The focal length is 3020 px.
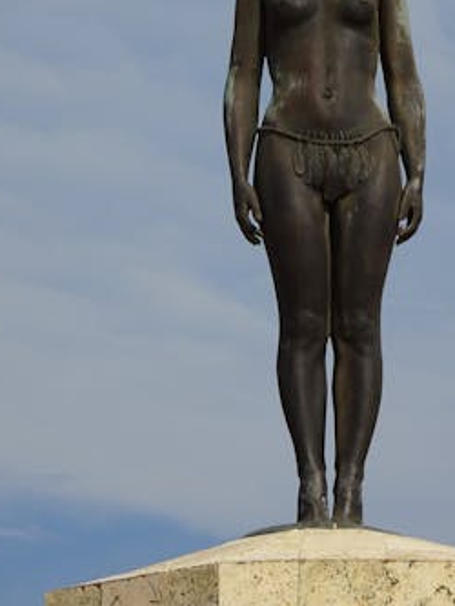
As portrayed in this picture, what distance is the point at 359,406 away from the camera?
17143mm

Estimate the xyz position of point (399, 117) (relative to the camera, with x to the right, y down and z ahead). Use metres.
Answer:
(1.00, -1.07, 17.46)

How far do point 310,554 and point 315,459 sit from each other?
114cm

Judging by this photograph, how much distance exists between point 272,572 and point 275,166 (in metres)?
2.60

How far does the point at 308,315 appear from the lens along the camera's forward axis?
17171 mm

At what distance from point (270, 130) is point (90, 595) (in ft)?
9.34

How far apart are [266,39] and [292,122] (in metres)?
0.59

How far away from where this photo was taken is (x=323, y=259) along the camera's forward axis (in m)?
17.2

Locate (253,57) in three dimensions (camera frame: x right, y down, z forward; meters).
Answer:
(0.15, -1.43, 17.51)

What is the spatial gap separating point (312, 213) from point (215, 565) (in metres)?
2.36

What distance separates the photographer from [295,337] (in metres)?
17.2

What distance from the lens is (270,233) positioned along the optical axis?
17261mm

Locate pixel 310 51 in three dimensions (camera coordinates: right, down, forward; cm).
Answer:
(47, -144, 1730)

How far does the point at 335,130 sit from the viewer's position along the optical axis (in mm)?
17207

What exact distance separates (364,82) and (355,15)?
0.39 meters

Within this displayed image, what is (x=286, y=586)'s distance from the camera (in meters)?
15.8

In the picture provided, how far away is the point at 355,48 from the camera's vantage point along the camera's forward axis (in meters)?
17.3

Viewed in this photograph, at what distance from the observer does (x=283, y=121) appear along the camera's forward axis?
17.3m
